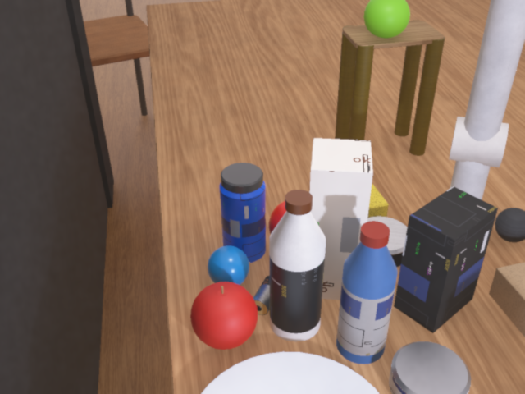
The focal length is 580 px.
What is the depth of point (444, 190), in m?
0.976
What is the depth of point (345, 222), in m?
0.696
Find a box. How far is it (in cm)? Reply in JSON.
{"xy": [443, 257], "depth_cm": 65.9}
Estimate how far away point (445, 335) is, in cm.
72.2
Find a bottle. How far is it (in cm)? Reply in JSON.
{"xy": [367, 296], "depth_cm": 62.3}
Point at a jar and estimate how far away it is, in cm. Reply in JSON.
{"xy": [244, 208], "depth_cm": 76.8}
